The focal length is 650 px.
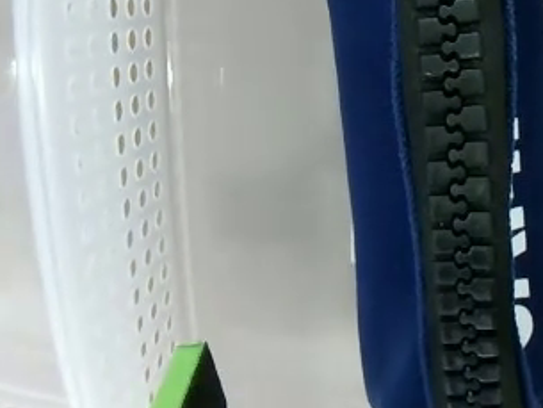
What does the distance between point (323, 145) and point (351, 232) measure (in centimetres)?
3.6

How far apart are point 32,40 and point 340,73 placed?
10.3 cm

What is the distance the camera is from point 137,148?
0.239 metres

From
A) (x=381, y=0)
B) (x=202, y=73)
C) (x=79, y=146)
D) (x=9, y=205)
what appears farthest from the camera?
(x=9, y=205)

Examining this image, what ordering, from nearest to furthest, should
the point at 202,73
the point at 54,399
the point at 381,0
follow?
the point at 381,0 < the point at 202,73 < the point at 54,399

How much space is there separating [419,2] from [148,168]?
0.472 feet

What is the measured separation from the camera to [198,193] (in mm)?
266

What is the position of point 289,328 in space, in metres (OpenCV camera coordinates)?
(0.007, 0.054, 0.274)

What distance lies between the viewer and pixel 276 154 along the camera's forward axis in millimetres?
251

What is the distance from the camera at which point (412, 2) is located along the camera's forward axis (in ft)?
0.434

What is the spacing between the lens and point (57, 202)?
202 mm

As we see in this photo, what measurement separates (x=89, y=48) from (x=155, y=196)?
0.072 metres

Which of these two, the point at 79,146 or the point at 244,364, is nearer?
the point at 79,146

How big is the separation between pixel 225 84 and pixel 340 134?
0.049 m

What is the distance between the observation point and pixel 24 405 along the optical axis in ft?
1.058

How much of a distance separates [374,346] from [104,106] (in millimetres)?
125

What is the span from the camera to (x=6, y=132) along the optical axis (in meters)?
0.281

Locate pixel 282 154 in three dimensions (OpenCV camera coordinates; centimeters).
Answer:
(0.4, -1.9, 25.1)

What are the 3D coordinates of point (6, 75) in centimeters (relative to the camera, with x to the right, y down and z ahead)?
(-12.1, -5.6, 27.2)

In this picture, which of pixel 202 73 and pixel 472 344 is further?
pixel 202 73

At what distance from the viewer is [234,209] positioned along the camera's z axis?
10.38 inches

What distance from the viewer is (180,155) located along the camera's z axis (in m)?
0.263

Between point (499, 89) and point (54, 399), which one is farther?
point (54, 399)
